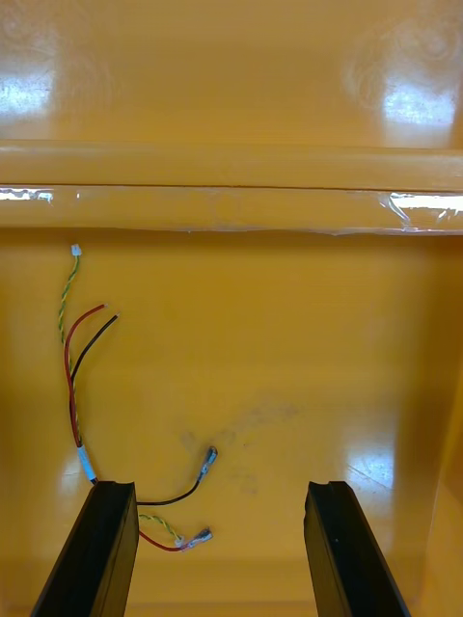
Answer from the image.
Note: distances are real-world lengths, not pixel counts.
line length pixel (409, 96) to pixel (331, 345) ... 139 millimeters
sensor-to-pixel (447, 271) distance ... 218 millimeters
distance from camera to pixel (41, 319) ... 217 millimeters
distance from camera to pixel (331, 345) ... 227 millimeters
